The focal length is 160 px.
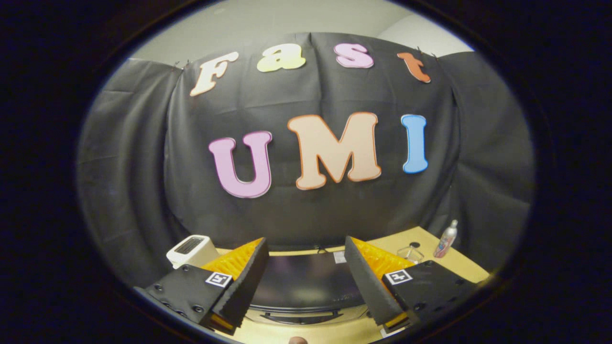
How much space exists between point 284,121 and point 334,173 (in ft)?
0.99

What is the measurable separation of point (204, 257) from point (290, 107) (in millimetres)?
727

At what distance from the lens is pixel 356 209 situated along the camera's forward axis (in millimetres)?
632

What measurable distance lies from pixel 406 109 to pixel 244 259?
2.651ft

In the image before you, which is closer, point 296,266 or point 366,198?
point 296,266

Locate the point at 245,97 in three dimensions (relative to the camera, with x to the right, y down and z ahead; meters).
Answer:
(-0.276, -0.396, 0.548)

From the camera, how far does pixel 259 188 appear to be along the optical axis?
60.4 cm

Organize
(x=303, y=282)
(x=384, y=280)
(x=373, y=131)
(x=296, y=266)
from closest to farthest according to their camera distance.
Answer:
(x=384, y=280) → (x=303, y=282) → (x=296, y=266) → (x=373, y=131)

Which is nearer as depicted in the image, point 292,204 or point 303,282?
point 303,282

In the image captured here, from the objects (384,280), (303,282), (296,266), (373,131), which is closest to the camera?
(384,280)

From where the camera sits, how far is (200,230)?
2.130 feet

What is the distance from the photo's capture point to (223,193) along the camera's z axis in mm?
612

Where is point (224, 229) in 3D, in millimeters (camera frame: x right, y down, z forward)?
(-418, 287, 645)

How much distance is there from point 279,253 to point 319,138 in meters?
0.59

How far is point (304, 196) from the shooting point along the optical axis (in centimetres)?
61.2

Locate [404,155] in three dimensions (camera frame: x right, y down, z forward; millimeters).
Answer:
(416, -115, 596)

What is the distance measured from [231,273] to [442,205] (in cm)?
104.7

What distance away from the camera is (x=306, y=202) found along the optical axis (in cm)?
61.7

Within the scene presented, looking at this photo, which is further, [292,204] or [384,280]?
[292,204]

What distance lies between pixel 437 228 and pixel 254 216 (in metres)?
1.04

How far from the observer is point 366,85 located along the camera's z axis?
54.0 centimetres

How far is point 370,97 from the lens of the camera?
549mm

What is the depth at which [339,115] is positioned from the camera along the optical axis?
1.832 feet
